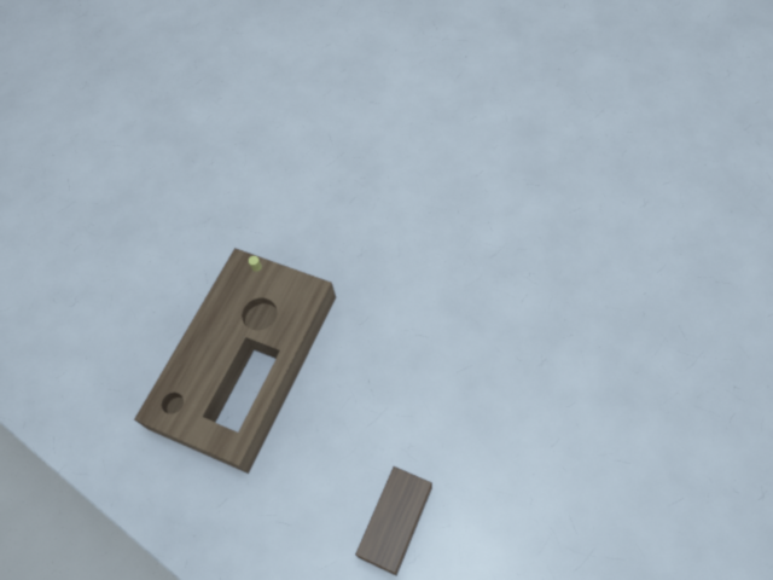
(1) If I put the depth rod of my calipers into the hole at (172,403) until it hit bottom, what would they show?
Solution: 16 millimeters
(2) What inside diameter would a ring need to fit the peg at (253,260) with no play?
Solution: 11 millimeters
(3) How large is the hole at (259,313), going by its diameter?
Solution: 37 millimeters
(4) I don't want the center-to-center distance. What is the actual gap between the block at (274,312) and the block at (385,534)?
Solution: 131 millimeters
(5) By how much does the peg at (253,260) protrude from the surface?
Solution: 15 millimeters
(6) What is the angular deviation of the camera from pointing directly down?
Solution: 27 degrees
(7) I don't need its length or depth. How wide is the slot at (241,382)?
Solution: 40 millimeters
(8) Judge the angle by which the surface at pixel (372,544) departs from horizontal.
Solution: 0 degrees
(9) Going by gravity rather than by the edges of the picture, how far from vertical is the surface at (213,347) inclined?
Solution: 90 degrees
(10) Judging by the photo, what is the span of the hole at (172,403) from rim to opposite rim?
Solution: 22 millimeters
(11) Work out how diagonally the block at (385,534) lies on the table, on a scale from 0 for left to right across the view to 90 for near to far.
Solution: 66 degrees
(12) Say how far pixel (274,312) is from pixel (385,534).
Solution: 254 millimeters
